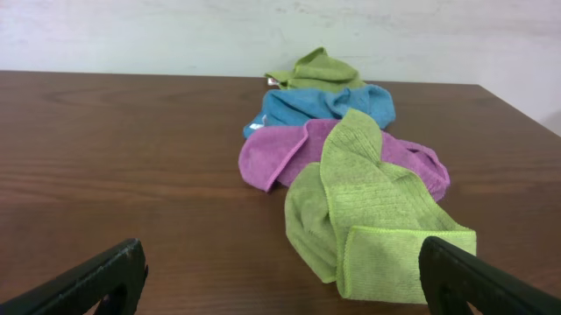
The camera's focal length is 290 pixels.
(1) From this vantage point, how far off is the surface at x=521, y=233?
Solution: Approximately 12.4 in.
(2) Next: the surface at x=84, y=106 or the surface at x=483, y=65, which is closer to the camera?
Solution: Should be the surface at x=84, y=106.
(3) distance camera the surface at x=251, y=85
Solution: Around 22.2 in.
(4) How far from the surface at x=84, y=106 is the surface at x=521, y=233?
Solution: It's about 24.7 in.
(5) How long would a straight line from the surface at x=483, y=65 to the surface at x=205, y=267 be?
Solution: Somewhere around 27.5 in.
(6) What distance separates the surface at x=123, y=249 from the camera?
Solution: Roughly 3.3 in from the viewpoint.
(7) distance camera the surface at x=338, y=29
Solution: The camera is 21.9 in from the surface at x=338, y=29.
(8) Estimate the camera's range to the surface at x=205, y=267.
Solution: Approximately 10.1 in.
